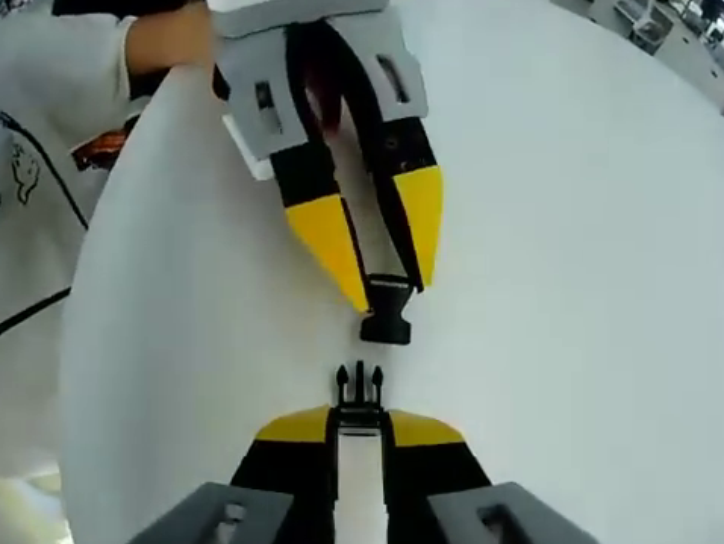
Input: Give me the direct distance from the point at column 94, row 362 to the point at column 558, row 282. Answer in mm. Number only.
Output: 269
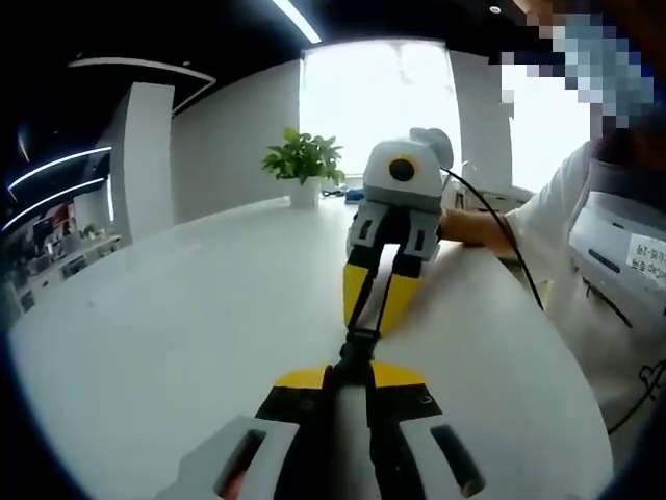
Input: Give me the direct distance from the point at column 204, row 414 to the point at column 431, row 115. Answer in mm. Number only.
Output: 2529
